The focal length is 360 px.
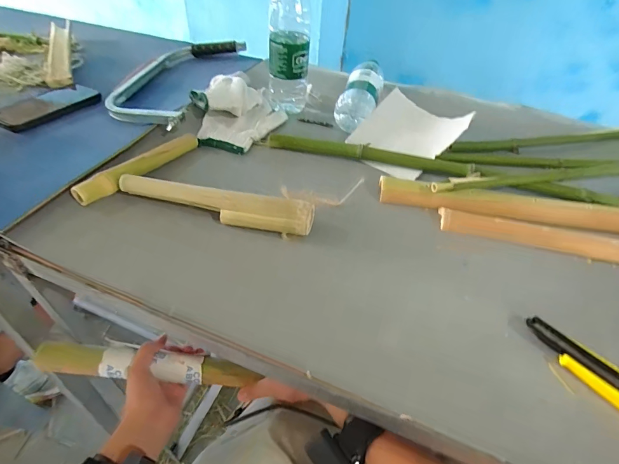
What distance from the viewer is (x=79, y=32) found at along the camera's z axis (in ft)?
2.73

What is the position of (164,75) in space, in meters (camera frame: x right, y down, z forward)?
(-0.281, -0.302, 0.694)

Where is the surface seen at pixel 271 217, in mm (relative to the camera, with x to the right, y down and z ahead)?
(-42, -16, 393)

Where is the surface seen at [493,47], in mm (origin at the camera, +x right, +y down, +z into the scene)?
(565, -566, 1099)

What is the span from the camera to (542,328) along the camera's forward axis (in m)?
0.33

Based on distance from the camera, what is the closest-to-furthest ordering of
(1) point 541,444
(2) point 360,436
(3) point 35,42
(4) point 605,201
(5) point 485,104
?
(1) point 541,444
(2) point 360,436
(4) point 605,201
(5) point 485,104
(3) point 35,42

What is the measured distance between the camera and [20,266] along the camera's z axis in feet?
1.20

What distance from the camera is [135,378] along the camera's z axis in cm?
43.1

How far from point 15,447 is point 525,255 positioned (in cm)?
126.2

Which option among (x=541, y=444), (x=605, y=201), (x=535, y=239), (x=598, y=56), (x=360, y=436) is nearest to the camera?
(x=541, y=444)

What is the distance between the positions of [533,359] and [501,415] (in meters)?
0.06

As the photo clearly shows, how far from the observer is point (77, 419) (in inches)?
39.61

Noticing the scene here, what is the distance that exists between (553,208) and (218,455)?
0.53 metres

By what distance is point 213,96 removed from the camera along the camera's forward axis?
54.2cm

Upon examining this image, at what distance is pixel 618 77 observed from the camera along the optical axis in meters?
0.99

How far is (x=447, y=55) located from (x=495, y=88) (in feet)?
0.62

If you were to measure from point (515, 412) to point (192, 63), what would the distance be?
78.7cm

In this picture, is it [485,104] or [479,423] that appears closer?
[479,423]

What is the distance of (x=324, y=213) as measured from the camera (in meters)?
0.46

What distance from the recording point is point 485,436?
27.4 cm

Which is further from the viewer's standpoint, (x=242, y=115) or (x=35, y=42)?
(x=35, y=42)

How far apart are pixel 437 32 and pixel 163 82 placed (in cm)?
91.3
